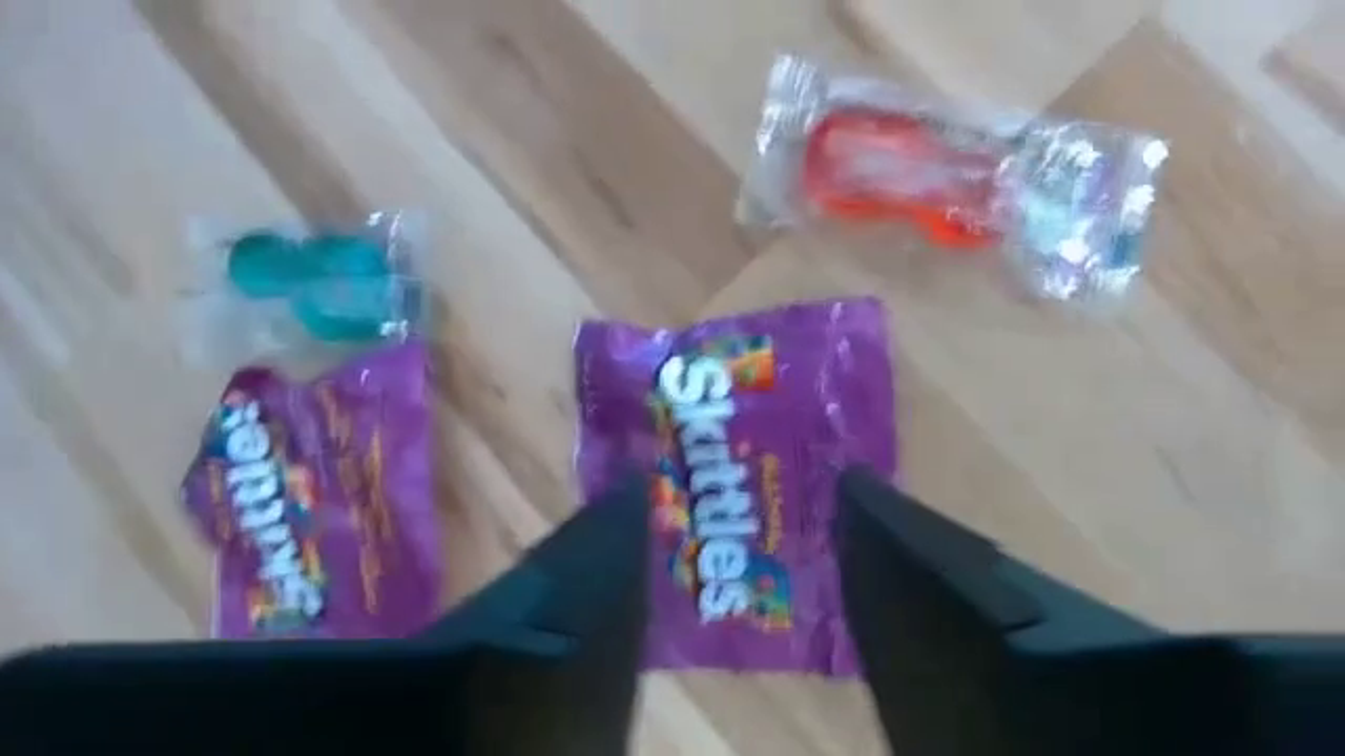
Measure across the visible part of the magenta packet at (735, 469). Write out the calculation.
Actual size ~ 7.8 cm
Opposite edges: (733, 318), (739, 668)
Apparent size = sqrt((739 - 733)**2 + (668 - 318)**2) = 350 px
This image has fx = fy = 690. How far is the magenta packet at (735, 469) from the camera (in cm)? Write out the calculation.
Distance = focal length * actual size / apparent size = 690 * 7.8 / 350 = 15.4 cm
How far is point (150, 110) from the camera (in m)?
0.193
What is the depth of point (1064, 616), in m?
0.061
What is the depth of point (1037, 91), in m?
0.143
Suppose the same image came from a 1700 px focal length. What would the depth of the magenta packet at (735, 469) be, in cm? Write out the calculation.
Distance = focal length * actual size / apparent size = 1700 * 7.8 / 350 = 37.9 cm
